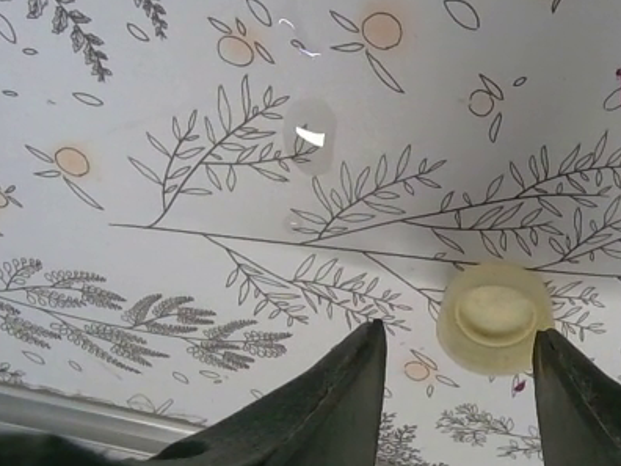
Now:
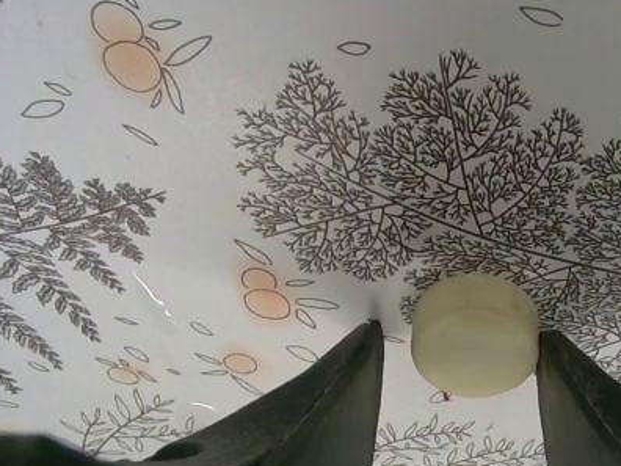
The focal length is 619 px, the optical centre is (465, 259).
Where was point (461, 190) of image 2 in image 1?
out of view
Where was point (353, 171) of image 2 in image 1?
out of view
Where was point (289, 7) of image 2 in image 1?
out of view
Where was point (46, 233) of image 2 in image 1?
out of view
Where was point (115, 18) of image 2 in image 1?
out of view
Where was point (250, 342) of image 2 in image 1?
out of view
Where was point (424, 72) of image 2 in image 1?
out of view
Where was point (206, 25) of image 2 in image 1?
out of view
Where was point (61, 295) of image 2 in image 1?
out of view
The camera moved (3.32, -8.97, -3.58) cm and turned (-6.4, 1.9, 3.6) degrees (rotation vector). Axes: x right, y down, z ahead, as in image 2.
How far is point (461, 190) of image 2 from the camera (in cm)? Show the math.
Match in image 1: out of view, so can't triangulate
Estimated depth ≈ 12.7 cm
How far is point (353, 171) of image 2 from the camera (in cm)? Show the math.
Match in image 1: out of view, so can't triangulate
Estimated depth ≈ 12.5 cm
